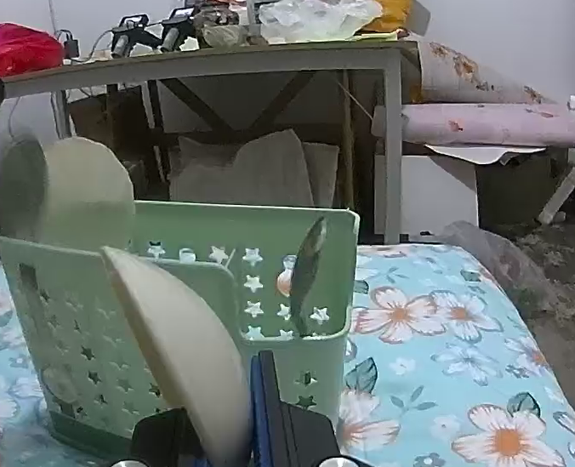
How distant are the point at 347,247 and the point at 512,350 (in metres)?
0.198

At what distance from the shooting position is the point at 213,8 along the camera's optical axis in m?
1.348

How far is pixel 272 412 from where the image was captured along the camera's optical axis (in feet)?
0.299

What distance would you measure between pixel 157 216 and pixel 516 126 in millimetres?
1826

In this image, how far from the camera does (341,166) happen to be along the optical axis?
1654 mm

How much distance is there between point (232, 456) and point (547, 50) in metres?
2.355

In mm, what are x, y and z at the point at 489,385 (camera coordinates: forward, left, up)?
(316, -134, -98)

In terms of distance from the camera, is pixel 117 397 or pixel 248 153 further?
pixel 248 153

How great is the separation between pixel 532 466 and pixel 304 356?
0.150m

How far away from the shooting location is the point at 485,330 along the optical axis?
1.265 ft

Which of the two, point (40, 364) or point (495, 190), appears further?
point (495, 190)

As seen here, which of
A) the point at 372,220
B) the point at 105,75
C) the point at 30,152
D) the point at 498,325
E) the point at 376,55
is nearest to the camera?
the point at 30,152

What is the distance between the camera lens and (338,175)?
5.377 feet

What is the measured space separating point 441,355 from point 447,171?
4.988ft

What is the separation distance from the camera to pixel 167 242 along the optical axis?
0.904ft

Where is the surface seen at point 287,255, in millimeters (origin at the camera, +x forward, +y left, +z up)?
(267, 0, -11)

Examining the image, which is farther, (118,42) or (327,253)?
(118,42)

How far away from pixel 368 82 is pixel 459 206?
0.548 m

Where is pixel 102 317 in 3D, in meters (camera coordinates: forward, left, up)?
(0.230, 0.085, -0.039)

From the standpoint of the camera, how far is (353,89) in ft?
6.077

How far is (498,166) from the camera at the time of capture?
6.034 feet

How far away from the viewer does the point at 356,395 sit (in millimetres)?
327

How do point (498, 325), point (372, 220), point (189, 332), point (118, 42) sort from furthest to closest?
point (372, 220) → point (118, 42) → point (498, 325) → point (189, 332)
